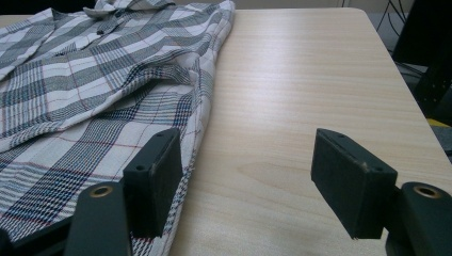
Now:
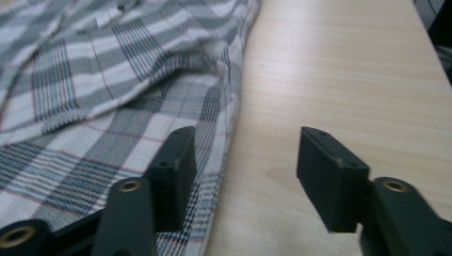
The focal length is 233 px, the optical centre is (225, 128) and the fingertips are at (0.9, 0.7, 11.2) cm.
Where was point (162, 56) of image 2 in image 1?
[136, 68]
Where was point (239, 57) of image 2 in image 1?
[210, 66]
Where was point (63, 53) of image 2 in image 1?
[39, 73]
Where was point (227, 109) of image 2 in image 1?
[197, 111]
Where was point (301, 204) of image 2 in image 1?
[281, 197]
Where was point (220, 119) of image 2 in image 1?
[190, 120]
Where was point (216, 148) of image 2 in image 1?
[185, 146]
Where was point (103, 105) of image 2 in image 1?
[76, 116]
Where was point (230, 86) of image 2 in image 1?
[201, 91]
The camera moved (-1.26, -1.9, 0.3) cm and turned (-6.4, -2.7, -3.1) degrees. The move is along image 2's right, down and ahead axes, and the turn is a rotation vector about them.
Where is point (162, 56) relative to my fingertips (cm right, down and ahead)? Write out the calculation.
Same point in image 1: (136, 68)
Lens distortion: small
With the camera's turn undone = (136, 68) rotated by (6.4, 2.7, 3.1) degrees = (149, 36)
Parallax in y = 36 − 56 = -20 px
Pixels from centre = 36 − 128 = -92 px
Depth = (focal length × move down − pixels from centre × move ahead) ÷ parallax = (233 × (-1.9) − (-92) × 0.3) ÷ (-20) = (-442.7 − (-27.6)) ÷ (-20) = -415.1 ÷ (-20) = 20.8 cm
Right of the camera = (x − centre x) × depth ÷ focal length = (162 − 225) × 20.8 ÷ 233 = -5.6 cm
Down from the camera = (y − centre y) × depth ÷ focal length = (56 − 128) × 20.8 ÷ 233 = -6.4 cm
Offset = (right, down, depth) − fingertips = (-5.6, -6.4, 20.8) − (0.9, 0.7, 11.2) = (-6.5, -7.1, 9.6) cm
Between the fingers? no
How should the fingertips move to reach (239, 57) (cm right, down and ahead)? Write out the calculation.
Same point in image 1: (210, 66)
Lens distortion: small
With the camera's turn undone = (210, 66) rotated by (6.4, 2.7, 3.1) degrees = (225, 37)
Parallax in y = 37 − 57 = -20 px
Pixels from centre = 37 − 128 = -91 px
Depth = (focal length × move down − pixels from centre × move ahead) ÷ parallax = (233 × (-1.9) − (-91) × 0.3) ÷ (-20) = (-442.7 − (-27.3)) ÷ (-20) = -415.4 ÷ (-20) = 20.8 cm
Right of the camera = (x − centre x) × depth ÷ focal length = (239 − 225) × 20.8 ÷ 233 = 1.2 cm
Down from the camera = (y − centre y) × depth ÷ focal length = (57 − 128) × 20.8 ÷ 233 = -6.3 cm
Offset = (right, down, depth) − fingertips = (1.2, -6.3, 20.8) − (0.9, 0.7, 11.2) = (0.3, -7.0, 9.6) cm
Between the fingers? no
